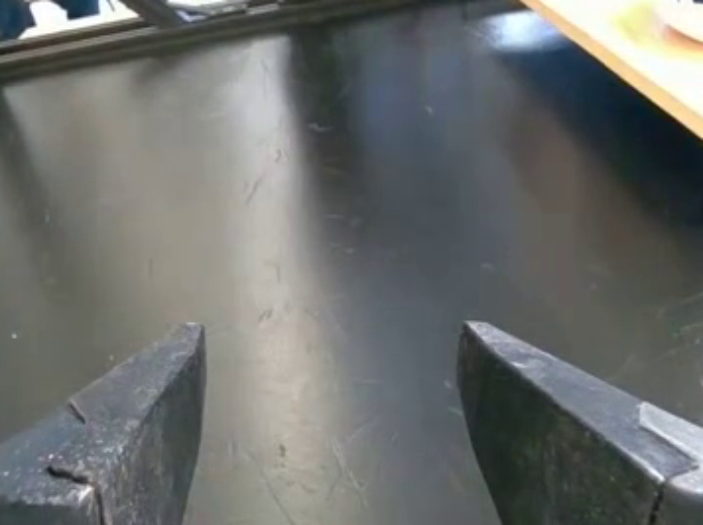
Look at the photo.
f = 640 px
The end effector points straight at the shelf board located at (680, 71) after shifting 19.5 cm right and 2.5 cm up.
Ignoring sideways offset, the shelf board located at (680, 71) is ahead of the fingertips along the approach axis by 24.9 cm.
